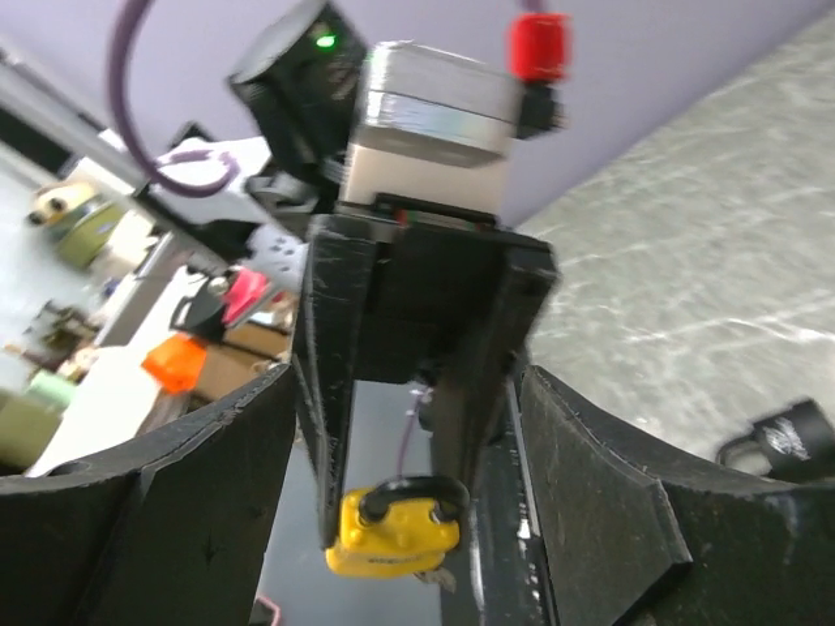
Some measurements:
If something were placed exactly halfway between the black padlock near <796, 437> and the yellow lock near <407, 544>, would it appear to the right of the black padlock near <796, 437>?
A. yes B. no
B
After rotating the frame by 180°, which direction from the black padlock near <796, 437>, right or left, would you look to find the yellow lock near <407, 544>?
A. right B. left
A
